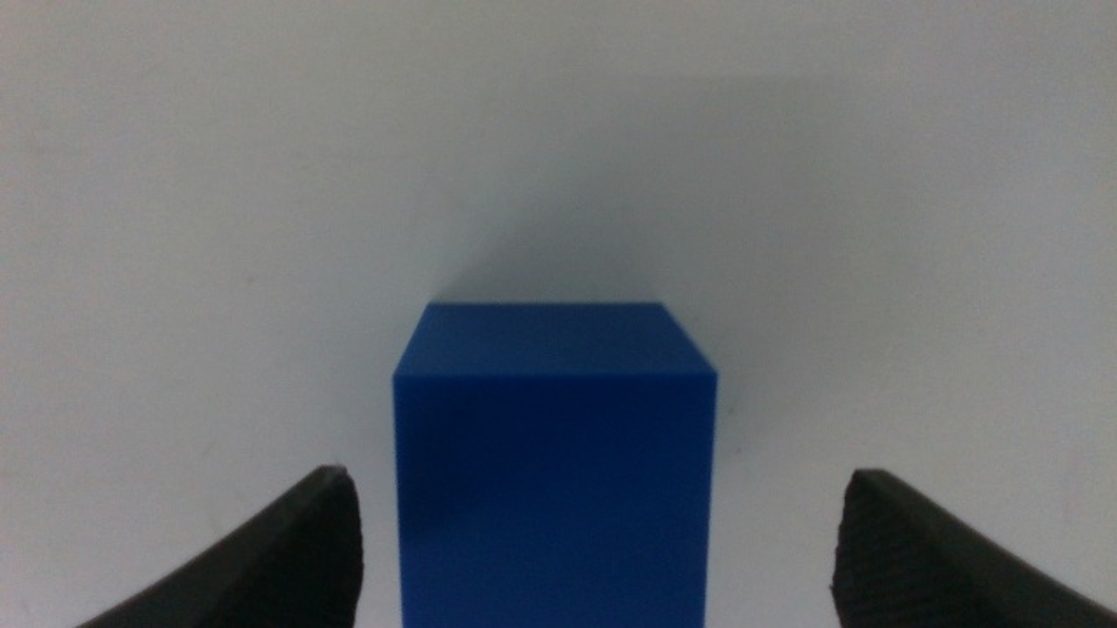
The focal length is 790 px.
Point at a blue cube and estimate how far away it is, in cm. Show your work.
Pixel: (555, 393)
Endpoints: (397, 465), (711, 465)
Size in pixels = 711 - 397 = 314 px
Physical size ≈ 5.4 cm
Distance from the camera = focal length × physical size / size in pixels = 790 × 5.4 / 314 = 13.6 cm
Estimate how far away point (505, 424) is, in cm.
13.2
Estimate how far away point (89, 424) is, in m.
0.17
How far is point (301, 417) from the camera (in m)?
0.18
